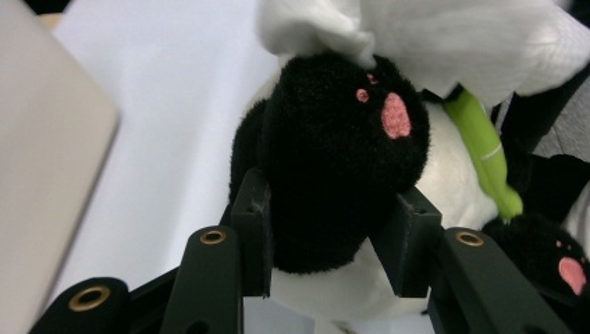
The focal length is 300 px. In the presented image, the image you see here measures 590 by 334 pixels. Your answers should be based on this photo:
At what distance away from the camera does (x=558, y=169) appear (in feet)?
1.087

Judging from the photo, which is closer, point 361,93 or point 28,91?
point 361,93

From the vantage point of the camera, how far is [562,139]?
96.0cm

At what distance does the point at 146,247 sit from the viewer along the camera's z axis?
0.782ft

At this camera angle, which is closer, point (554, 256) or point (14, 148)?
point (554, 256)

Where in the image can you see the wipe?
[444, 35]

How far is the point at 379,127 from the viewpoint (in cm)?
8.0

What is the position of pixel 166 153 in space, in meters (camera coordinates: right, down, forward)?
(-0.119, -0.013, 0.279)

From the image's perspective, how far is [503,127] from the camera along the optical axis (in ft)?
1.474

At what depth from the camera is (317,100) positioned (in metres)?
0.077

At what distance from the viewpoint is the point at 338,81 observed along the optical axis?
8.0 cm

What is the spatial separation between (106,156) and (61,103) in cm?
6.6

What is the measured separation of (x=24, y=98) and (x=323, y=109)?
23.2cm

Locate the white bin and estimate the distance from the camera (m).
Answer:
(49, 173), 0.222 m

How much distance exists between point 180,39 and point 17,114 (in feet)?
0.648

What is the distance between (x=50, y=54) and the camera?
224 mm

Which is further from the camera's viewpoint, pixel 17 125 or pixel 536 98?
pixel 536 98

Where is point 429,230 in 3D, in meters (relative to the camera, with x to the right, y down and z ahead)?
(0.032, 0.015, 0.071)

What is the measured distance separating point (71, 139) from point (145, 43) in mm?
169
